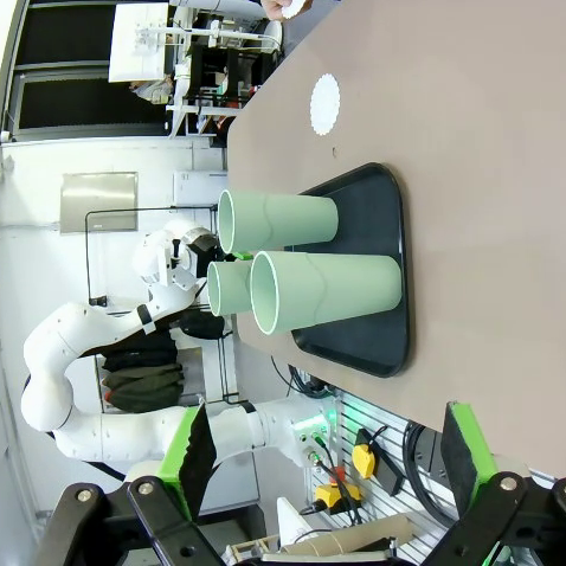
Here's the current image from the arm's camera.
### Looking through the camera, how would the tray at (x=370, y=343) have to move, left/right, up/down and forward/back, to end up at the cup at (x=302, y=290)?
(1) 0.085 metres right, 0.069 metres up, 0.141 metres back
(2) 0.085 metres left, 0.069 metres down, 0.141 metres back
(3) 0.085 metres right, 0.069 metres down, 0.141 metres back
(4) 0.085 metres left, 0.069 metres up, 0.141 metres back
4

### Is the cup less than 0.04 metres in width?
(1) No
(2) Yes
1

